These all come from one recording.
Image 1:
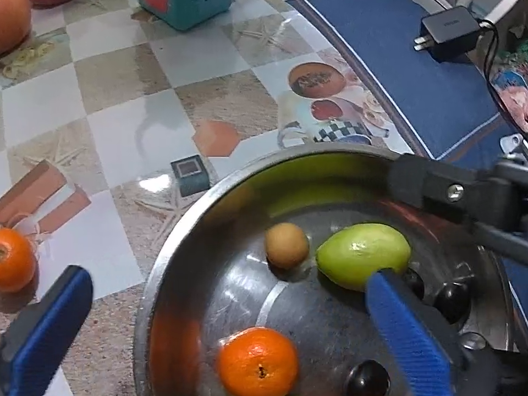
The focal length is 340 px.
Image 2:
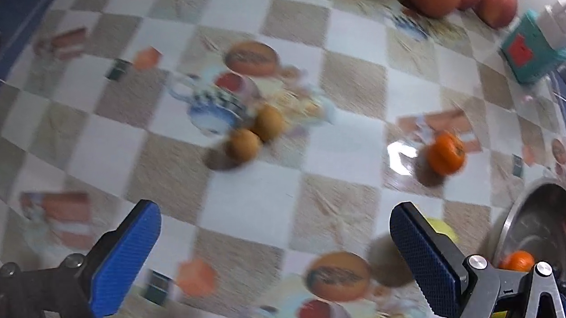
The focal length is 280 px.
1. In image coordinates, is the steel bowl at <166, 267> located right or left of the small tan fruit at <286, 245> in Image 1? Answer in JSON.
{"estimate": "left"}
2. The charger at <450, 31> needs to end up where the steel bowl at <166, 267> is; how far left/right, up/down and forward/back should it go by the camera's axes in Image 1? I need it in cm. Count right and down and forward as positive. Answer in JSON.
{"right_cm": -27.1, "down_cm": 19.8, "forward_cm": -13.1}
